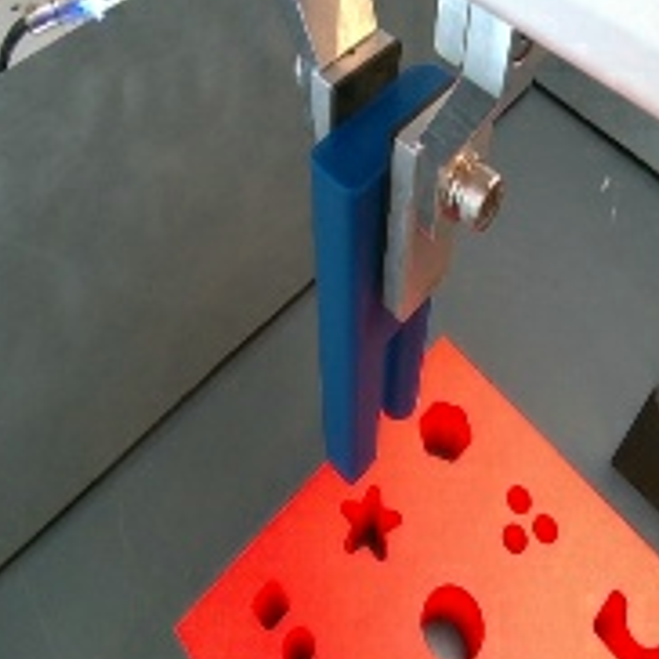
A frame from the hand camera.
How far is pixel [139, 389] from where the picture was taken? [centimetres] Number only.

42.4

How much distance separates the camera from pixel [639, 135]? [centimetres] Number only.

56.7

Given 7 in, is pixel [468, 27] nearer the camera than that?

yes

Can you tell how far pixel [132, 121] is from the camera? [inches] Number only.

16.4

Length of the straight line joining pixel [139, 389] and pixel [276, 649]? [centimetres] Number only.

18.8

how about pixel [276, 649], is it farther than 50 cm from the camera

no

